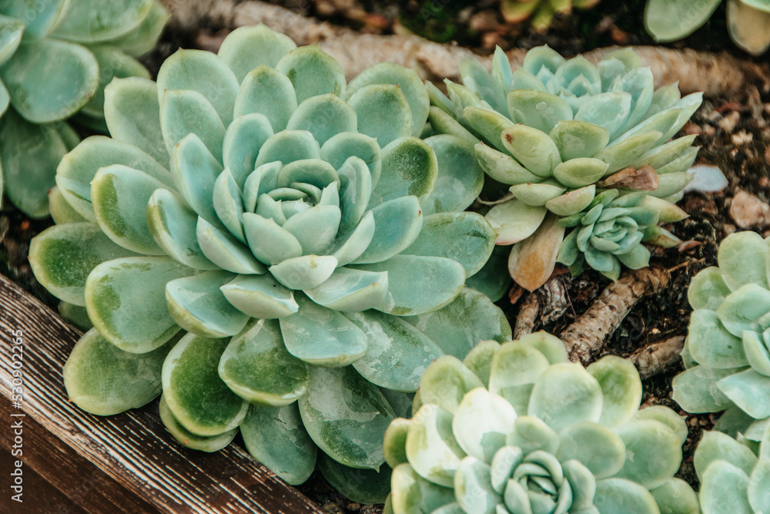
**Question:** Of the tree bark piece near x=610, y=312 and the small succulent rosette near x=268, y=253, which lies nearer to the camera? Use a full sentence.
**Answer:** Between the tree bark piece near x=610, y=312 and the small succulent rosette near x=268, y=253, the lens is nearest to the small succulent rosette.

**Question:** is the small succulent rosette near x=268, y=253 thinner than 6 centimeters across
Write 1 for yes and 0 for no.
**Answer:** 0

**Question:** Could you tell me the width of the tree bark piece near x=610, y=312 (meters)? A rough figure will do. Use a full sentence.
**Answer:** The real width of the tree bark piece near x=610, y=312 is roughly 0.01 meters.

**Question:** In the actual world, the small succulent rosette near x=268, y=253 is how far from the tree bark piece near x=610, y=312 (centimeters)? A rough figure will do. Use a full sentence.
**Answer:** The small succulent rosette near x=268, y=253 and the tree bark piece near x=610, y=312 sit about 12 centimeters from each other.

